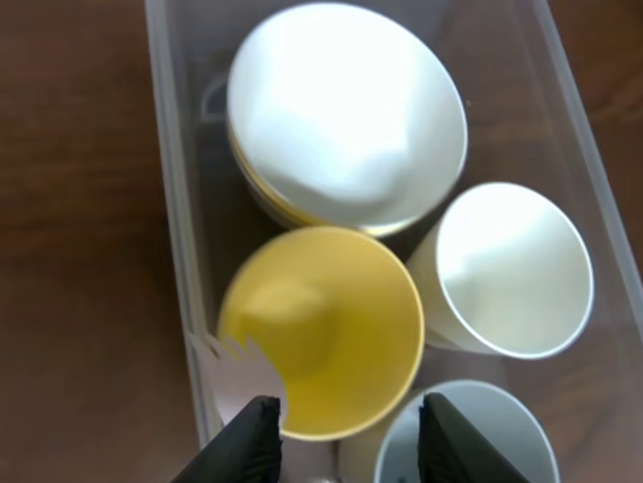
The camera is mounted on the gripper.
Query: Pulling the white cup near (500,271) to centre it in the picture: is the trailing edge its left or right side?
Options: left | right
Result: right
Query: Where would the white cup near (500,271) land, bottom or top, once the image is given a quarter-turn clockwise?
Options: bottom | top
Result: bottom
